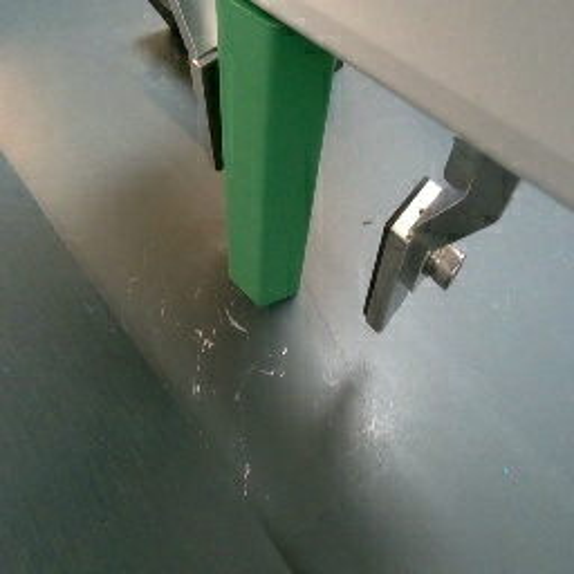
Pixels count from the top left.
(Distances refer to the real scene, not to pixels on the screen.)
The direct distance between the spot at x=371, y=471 and the spot at x=158, y=411 works out to 0.08 m.
Out of the spot at x=167, y=57 and the spot at x=128, y=337, the one further from the camera is the spot at x=167, y=57.
From the lens, the spot at x=265, y=254 is about 0.15 m away.
The distance from the camera to the spot at x=445, y=263 is 0.11 m.
